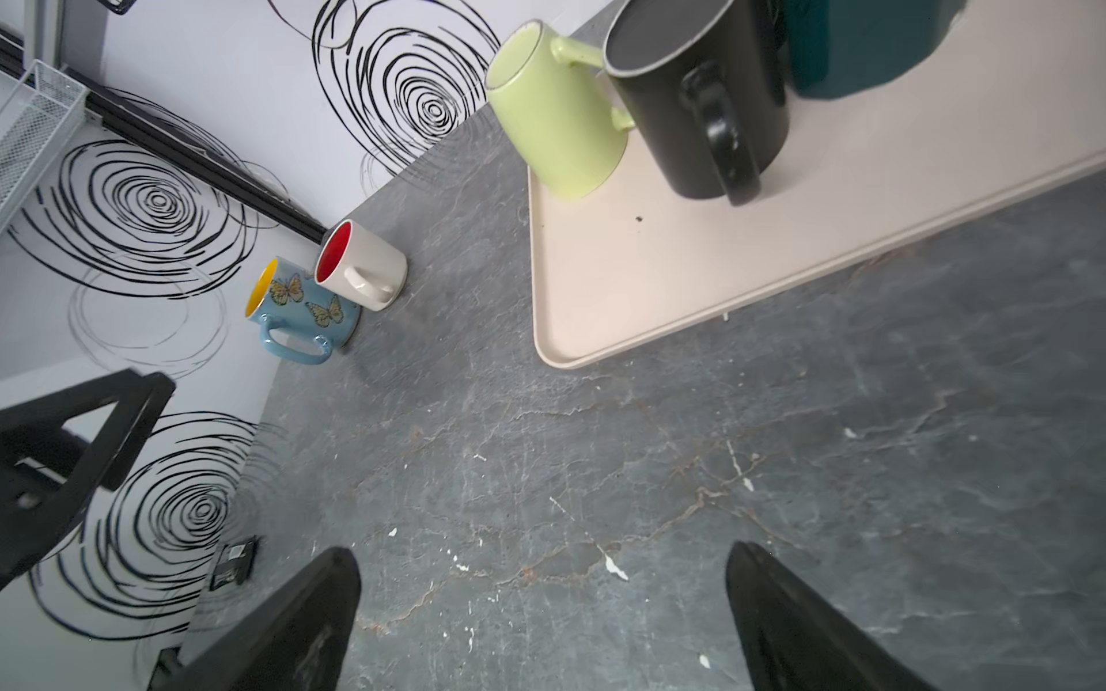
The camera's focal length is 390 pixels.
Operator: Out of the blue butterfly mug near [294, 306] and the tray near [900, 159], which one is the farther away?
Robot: the blue butterfly mug
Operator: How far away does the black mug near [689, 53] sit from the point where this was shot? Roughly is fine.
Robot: around 18 cm
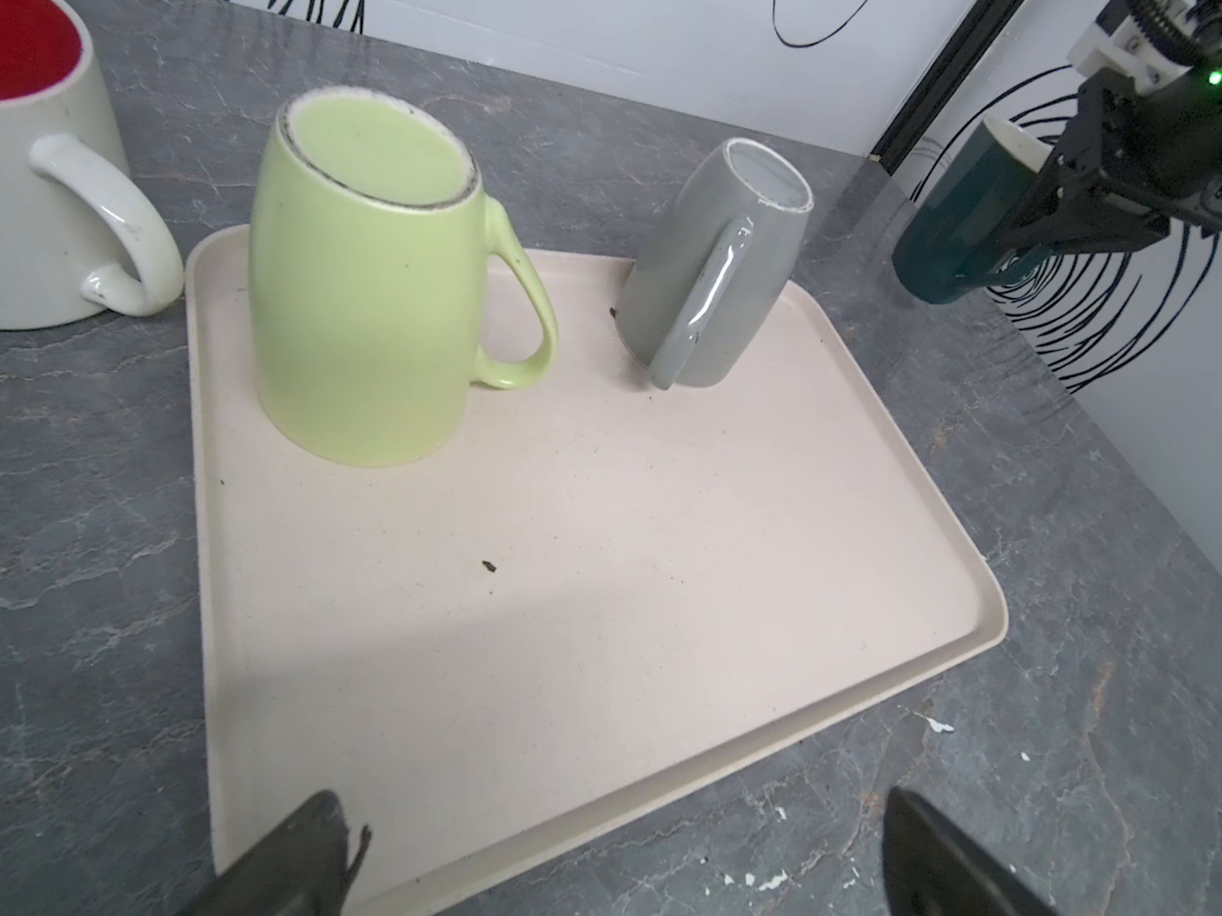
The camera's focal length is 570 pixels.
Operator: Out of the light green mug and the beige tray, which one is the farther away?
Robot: the beige tray
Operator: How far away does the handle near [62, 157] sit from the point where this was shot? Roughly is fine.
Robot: around 17 cm
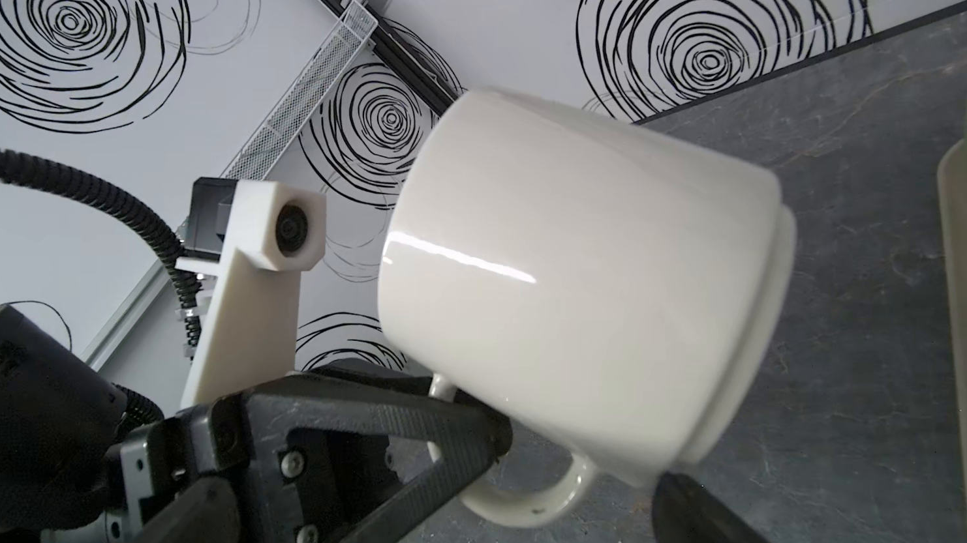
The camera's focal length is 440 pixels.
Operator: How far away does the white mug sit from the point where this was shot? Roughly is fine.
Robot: around 9 cm
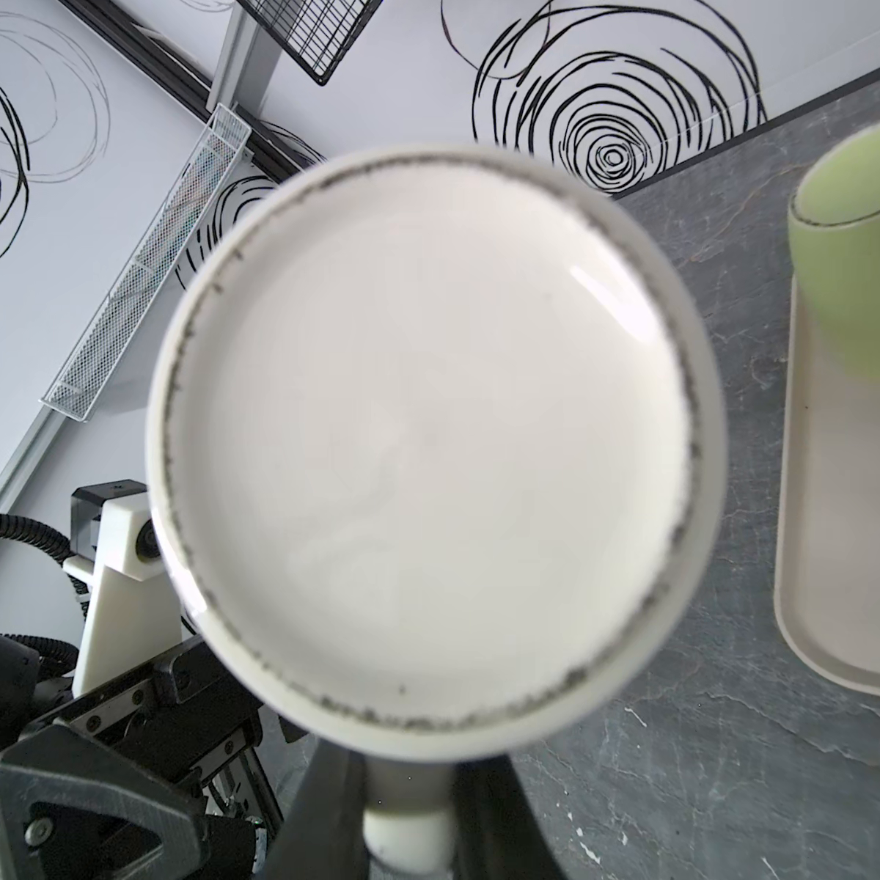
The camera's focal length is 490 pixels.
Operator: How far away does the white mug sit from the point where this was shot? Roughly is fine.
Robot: around 6 cm
